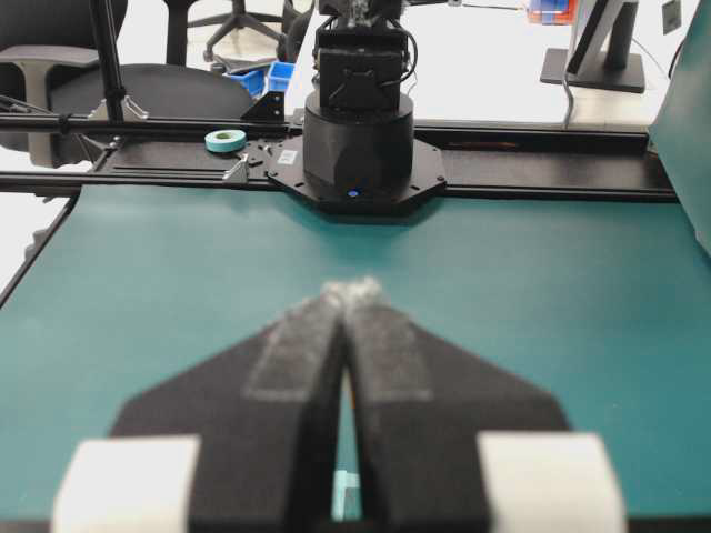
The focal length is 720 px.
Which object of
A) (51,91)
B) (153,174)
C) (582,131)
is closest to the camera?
(153,174)

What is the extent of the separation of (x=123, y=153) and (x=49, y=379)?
40.3 cm

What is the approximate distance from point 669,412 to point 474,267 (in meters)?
0.224

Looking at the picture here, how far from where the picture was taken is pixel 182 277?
2.168 ft

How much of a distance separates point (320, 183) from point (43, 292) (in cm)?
29.5

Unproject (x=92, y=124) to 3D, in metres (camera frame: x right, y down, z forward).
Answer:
(-0.324, -0.191, 0.906)

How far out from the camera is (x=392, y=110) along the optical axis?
728 mm

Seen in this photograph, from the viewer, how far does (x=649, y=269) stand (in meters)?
0.703

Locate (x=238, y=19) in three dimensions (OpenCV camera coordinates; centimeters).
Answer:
(-49.0, -111.7, 313.4)

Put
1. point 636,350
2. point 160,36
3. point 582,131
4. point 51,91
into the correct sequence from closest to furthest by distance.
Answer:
point 636,350, point 582,131, point 51,91, point 160,36

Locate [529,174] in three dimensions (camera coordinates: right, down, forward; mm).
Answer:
(213, -122, 864)

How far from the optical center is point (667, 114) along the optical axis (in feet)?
2.660

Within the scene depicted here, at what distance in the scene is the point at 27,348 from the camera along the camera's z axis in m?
0.572

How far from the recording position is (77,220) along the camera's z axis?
73.8cm

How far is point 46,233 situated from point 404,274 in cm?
35.9

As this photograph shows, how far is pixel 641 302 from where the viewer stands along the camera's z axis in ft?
2.152

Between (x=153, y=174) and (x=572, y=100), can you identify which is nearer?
(x=153, y=174)

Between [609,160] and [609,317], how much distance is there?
0.338m

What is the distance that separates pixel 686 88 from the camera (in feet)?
2.496

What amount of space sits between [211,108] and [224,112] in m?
0.028

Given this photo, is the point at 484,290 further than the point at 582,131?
No

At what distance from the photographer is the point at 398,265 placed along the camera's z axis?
691 mm
